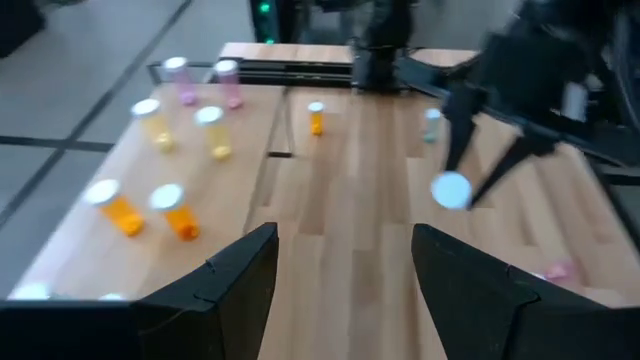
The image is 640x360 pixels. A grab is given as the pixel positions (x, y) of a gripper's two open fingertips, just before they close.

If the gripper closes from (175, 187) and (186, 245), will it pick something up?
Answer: Yes

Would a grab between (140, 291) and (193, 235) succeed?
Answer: No

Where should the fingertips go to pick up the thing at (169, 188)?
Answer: [[155, 229], [202, 201]]

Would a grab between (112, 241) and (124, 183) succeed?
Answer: Yes

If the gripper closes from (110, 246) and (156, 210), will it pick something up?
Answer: No

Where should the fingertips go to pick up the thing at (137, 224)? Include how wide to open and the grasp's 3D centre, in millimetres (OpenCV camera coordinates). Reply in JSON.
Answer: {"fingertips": [[94, 226], [141, 195]], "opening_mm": 47, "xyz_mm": [-193, 27, 305]}

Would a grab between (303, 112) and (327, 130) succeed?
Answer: Yes

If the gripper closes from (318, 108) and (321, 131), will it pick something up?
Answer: Yes

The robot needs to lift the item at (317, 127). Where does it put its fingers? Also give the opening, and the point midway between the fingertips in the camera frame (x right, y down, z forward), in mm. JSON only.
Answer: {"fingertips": [[305, 120], [328, 119]], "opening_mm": 43, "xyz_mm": [-10, -116, 598]}

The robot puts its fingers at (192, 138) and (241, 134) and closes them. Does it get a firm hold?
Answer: Yes

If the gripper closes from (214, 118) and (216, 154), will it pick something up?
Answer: Yes

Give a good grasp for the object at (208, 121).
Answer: [[196, 141], [236, 129]]

